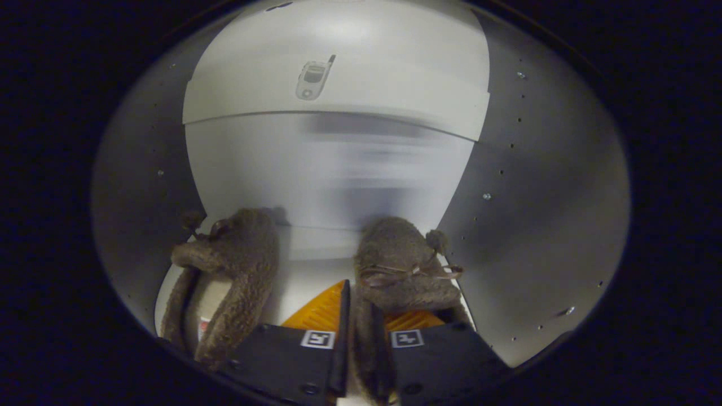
How far off is point (318, 169) from whoever took this picture?
=> Approx. 0.186 m
Work out how far point (318, 169) is from point (472, 148).
=> Approx. 0.177 m
what is distance of point (477, 120) to the camera
=> Approx. 0.155 m
what depth is point (275, 118) at
=> Approx. 0.144 m
